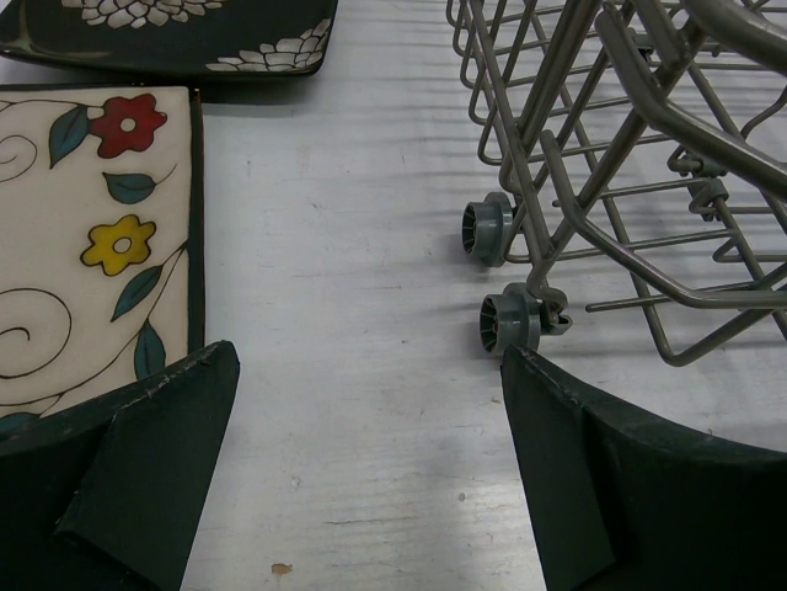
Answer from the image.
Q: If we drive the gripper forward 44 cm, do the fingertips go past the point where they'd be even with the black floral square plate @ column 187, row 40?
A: Yes.
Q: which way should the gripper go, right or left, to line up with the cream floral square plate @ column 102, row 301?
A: left
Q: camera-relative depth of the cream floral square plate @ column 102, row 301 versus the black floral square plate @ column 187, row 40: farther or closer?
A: closer
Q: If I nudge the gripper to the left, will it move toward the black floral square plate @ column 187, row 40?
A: Yes.
